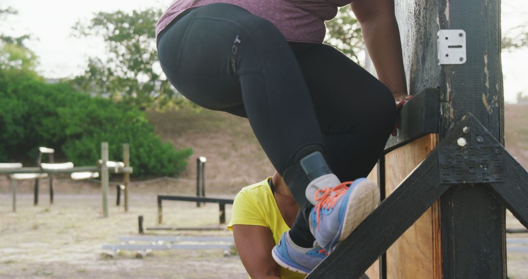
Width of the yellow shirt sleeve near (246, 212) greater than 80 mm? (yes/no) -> Yes.
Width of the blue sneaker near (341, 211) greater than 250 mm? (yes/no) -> No.
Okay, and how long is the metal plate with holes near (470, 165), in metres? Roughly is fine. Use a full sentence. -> In the real world, the longest dimension of the metal plate with holes near (470, 165) is about 0.15 m.
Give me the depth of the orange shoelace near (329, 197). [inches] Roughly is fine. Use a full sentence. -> The orange shoelace near (329, 197) lies at roughly 75 in from the camera.
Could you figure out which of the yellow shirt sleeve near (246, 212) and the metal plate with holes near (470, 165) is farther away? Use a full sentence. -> Of the yellow shirt sleeve near (246, 212) and the metal plate with holes near (470, 165), the one farther from the camera is the yellow shirt sleeve.
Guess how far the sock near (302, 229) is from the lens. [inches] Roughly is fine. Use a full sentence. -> From the viewpoint of this photo, the sock near (302, 229) is 85 in away.
